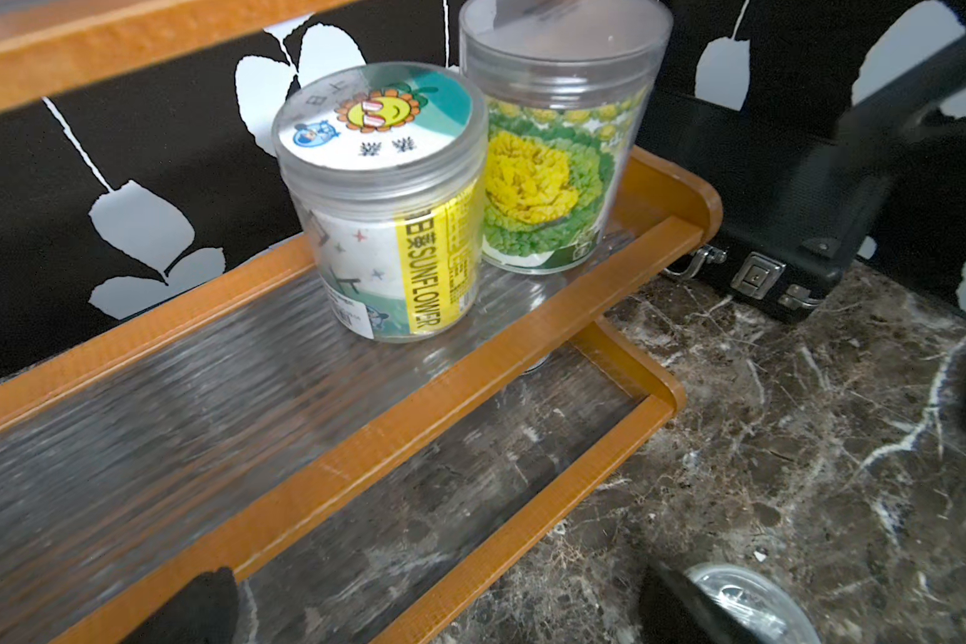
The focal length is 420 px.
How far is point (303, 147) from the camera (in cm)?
14.6
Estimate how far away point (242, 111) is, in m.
0.407
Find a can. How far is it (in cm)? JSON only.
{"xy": [380, 133], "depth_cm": 14.9}
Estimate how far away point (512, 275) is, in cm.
22.6
